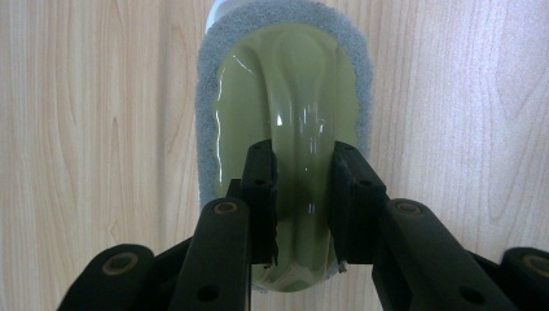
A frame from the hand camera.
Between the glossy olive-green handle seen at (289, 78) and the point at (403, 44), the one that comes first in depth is the glossy olive-green handle seen at (289, 78).
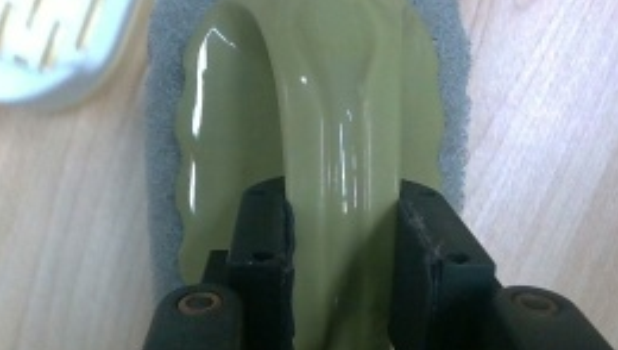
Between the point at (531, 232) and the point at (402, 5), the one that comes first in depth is the point at (402, 5).
